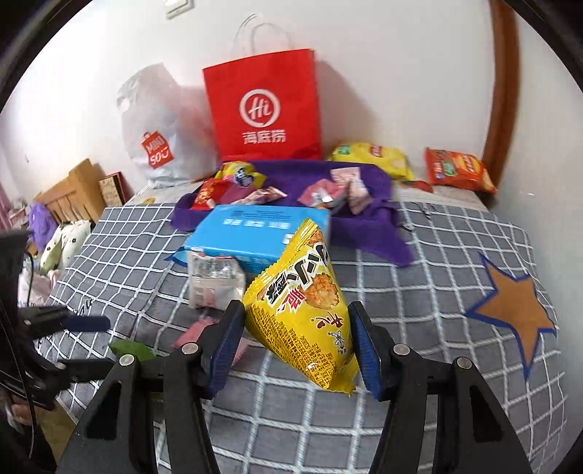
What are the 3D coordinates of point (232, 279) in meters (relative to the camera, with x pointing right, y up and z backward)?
(-0.067, -0.034, -0.228)

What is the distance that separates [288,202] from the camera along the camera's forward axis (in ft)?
1.237

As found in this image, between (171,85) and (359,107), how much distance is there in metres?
0.443

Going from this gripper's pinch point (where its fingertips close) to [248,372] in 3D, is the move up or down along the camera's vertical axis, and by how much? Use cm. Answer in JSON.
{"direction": "down", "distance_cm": 7.2}

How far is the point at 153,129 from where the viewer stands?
390 mm

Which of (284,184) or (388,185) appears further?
(284,184)

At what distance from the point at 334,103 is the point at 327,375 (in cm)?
53.7

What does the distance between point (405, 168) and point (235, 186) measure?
0.346 meters

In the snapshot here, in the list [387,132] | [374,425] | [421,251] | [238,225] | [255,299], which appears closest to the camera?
[255,299]

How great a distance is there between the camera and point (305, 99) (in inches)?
13.99

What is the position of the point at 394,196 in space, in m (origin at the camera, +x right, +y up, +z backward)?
(0.181, 0.094, -0.378)

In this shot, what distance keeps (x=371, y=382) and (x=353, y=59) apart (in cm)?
55.4

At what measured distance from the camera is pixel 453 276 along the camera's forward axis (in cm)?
23.2

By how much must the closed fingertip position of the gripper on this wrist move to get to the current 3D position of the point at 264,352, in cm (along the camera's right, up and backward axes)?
(-3.0, -6.0, -6.2)

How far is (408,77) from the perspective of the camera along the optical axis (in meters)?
0.353

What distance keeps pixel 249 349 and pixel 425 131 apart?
0.581 metres

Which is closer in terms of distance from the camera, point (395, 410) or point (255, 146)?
point (395, 410)

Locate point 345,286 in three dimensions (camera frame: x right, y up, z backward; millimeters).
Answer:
(56, -44, -246)

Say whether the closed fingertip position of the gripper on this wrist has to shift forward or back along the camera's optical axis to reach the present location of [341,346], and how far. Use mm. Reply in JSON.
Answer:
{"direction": "back", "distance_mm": 42}

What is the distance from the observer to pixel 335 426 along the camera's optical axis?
137mm

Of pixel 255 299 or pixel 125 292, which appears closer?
pixel 255 299

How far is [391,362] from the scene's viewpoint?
70 mm

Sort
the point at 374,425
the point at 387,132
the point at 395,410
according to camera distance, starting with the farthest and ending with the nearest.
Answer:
the point at 387,132 → the point at 374,425 → the point at 395,410

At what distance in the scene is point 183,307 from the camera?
0.780 feet

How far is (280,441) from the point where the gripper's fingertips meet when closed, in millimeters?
120

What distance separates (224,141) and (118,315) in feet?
1.348

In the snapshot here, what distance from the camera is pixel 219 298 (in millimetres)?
225
